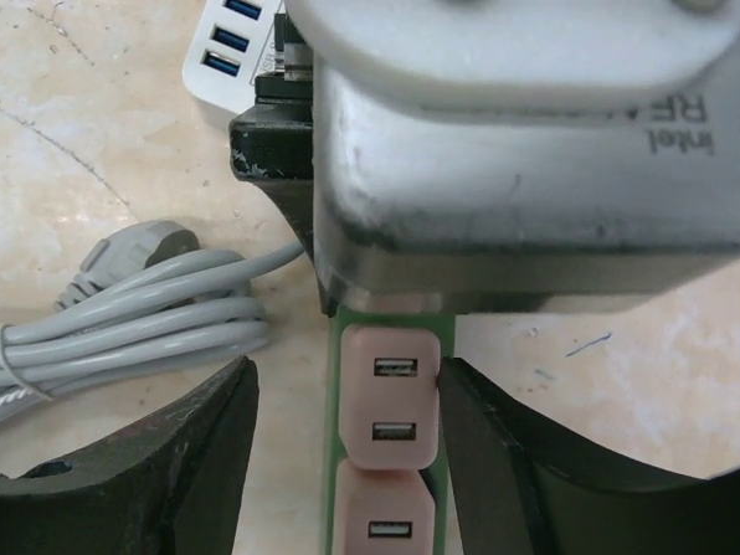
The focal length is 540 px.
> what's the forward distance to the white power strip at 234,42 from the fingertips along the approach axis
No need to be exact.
11 cm
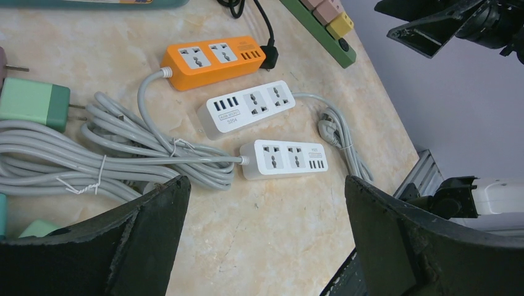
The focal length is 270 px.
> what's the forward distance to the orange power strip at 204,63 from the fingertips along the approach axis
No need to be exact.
23 cm
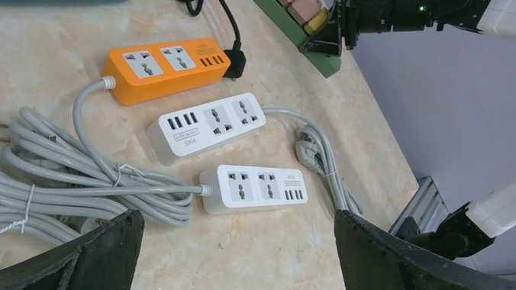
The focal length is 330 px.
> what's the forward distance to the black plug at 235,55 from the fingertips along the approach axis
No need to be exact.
33 cm
